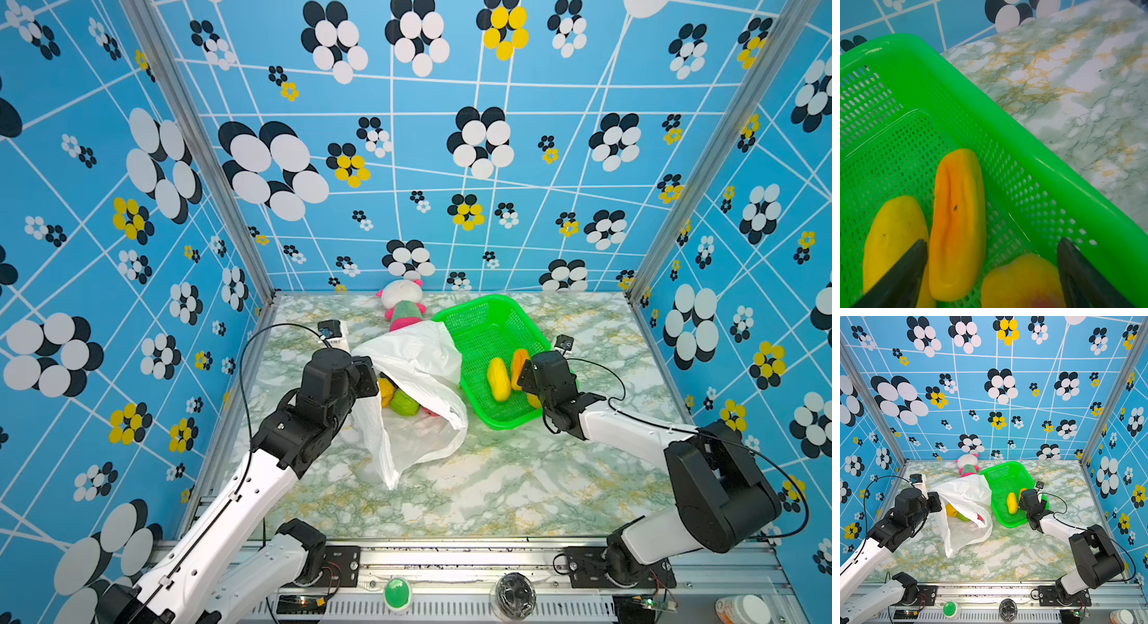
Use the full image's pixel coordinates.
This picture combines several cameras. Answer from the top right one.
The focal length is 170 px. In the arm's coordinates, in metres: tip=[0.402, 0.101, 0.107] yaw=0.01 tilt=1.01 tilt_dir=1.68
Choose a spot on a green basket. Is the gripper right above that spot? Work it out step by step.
Green basket: at (1025, 160)
Where the gripper would land: (1004, 252)
Gap right in the image ≈ 0.024 m
Gap up in the image ≈ 0.048 m
Image right, in the arm's axes = (cos(yaw), sin(yaw)) = (cos(0.01), sin(0.01)) = (1.000, 0.010)
Image up, in the arm's axes = (-sin(yaw), cos(yaw)) = (-0.010, 1.000)
Move = gap right * image right + gap up * image up = 0.024 * (1.000, 0.010) + 0.048 * (-0.010, 1.000) = (0.024, 0.048) m
Goal = tip + move = (0.402, 0.101) + (0.024, 0.048) = (0.426, 0.149) m
Distance to move = sqrt(0.024^2 + 0.048^2) = 0.054 m
Lined up (within 0.02 m)? 0.054 >= 0.02, so no
